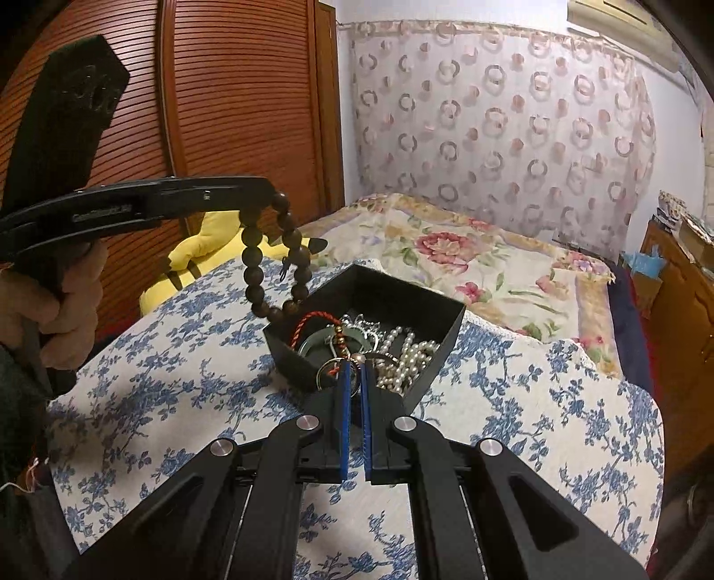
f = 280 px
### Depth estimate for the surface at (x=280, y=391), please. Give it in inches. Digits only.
9.4

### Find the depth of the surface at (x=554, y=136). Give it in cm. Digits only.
118.9

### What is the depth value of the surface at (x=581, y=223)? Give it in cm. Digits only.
137.6

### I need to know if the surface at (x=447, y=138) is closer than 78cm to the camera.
no

